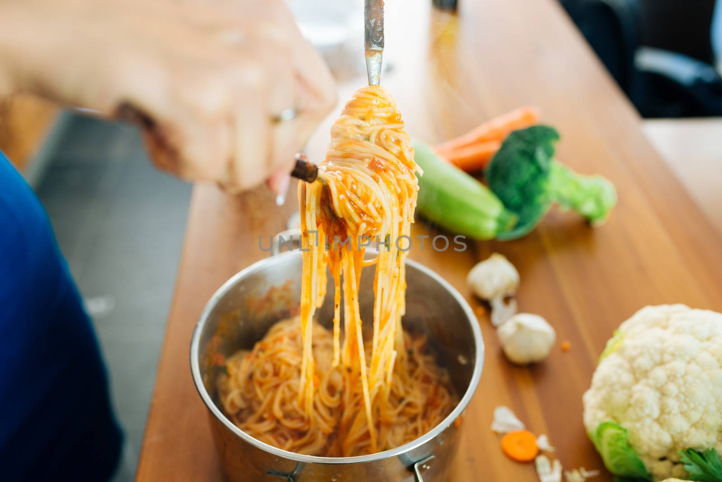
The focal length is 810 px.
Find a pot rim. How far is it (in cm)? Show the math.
Pixel: (335, 459)
Edges: (192, 361), (478, 381)
Size in the image = sqrt((478 - 192)^2 + (381 - 361)^2) = 287 px
True size: about 20.7 cm
Distance = focal length * true size / size in the image = 810 * 20.7 / 287 = 58.4 cm
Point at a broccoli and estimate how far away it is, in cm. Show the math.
Pixel: (543, 181)
Edges: (492, 159), (609, 210)
Size in the image = sqrt((609 - 492)^2 + (210 - 159)^2) = 128 px
True size: about 13.5 cm
Distance = focal length * true size / size in the image = 810 * 13.5 / 128 = 85.4 cm
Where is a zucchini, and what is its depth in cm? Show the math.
Pixel: (458, 199)
Edges: (414, 159), (499, 232)
Size in the image = sqrt((499 - 414)^2 + (232 - 159)^2) = 112 px
True size: about 11.8 cm
Distance = focal length * true size / size in the image = 810 * 11.8 / 112 = 85.3 cm
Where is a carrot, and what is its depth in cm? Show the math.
Pixel: (494, 128)
Edges: (437, 149), (538, 112)
Size in the image = sqrt((538 - 437)^2 + (149 - 112)^2) = 108 px
True size: about 12.7 cm
Distance = focal length * true size / size in the image = 810 * 12.7 / 108 = 95.2 cm
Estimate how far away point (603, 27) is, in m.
1.254
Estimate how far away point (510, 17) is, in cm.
130.6
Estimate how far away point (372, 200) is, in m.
0.600
